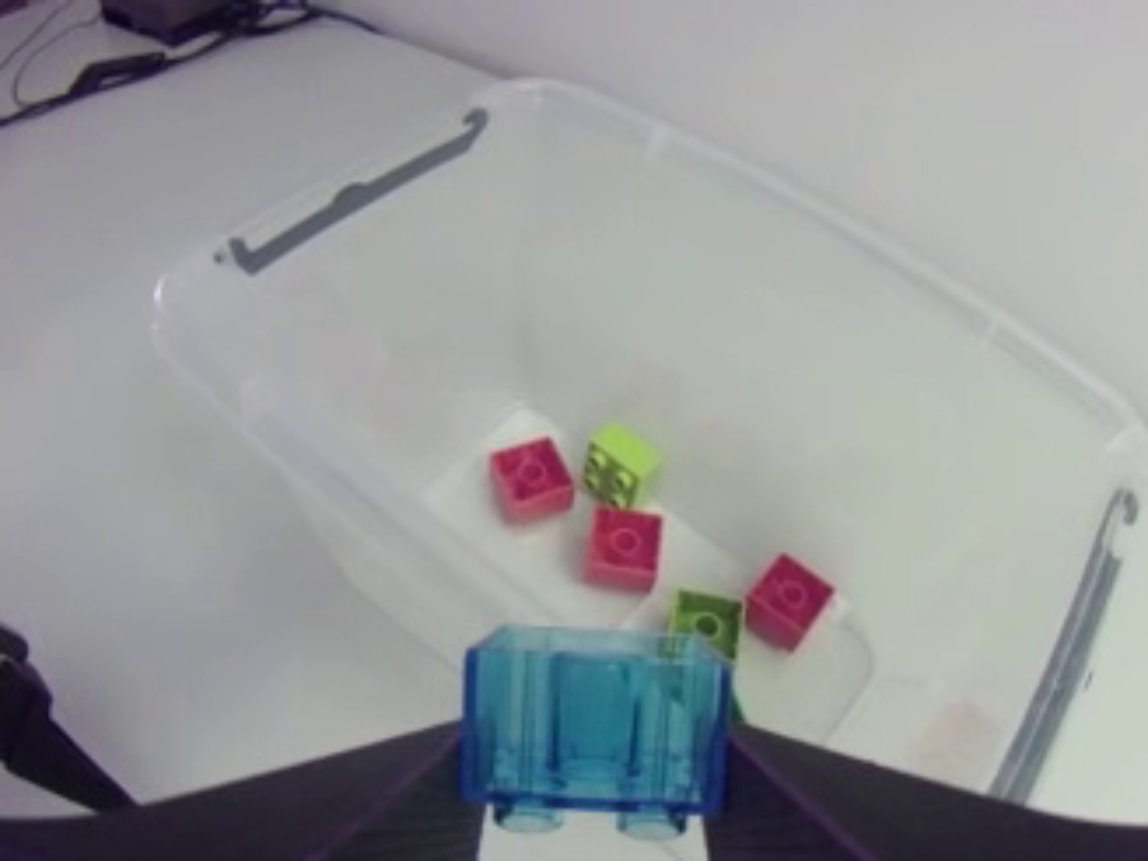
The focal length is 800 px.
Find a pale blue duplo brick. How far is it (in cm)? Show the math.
Location: (603, 726)
Edges: (460, 724), (725, 736)
Size in pixels = √((725 - 460)² + (736 - 724)²) = 265 px
True size ≈ 3.2 cm
Depth = focal length × true size / size in pixels = 800 × 3.2 / 265 = 9.7 cm
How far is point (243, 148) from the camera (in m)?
0.56
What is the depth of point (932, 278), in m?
0.24
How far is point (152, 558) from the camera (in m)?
0.35
